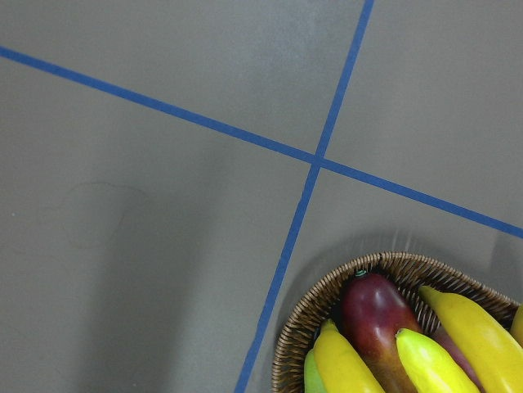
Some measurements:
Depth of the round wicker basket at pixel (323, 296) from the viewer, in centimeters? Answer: Around 35.9 centimeters.
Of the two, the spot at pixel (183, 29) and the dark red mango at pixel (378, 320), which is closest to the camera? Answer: The dark red mango at pixel (378, 320), I think.
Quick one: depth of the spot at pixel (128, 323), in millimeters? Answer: Its depth is about 370 millimeters.
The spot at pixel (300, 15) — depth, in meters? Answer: About 0.407 meters from the camera.
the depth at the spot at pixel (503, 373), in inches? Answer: Depth: 11.4 inches.
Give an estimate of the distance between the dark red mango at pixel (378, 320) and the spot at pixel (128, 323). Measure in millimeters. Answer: The distance is about 236 millimeters.
